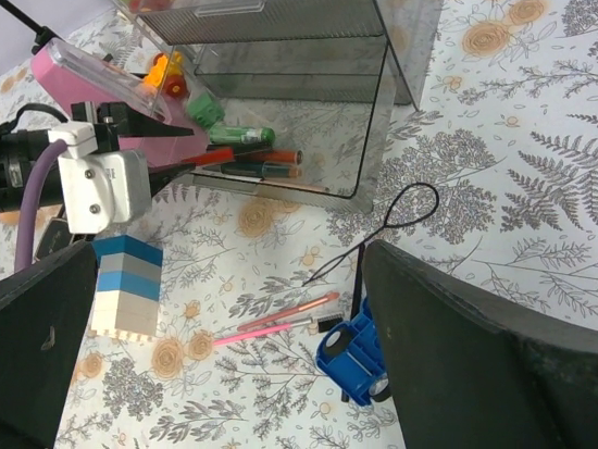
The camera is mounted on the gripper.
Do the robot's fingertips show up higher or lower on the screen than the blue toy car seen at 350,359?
Higher.
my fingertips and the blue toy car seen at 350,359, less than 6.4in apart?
No.
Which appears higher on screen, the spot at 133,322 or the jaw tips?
The jaw tips.
